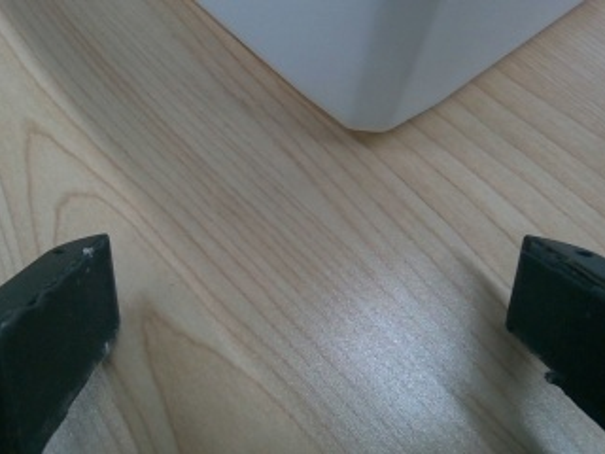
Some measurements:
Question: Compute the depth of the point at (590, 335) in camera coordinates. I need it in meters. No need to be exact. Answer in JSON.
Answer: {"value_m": 0.07}

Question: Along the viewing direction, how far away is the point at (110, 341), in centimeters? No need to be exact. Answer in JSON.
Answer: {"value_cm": 9}

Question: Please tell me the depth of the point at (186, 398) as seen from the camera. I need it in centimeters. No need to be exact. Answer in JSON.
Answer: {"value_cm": 9}

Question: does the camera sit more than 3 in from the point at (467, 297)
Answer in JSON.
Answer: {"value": true}

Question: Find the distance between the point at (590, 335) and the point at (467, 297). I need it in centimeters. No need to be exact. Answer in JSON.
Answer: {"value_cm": 4}

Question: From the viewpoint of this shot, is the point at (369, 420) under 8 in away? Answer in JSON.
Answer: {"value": true}

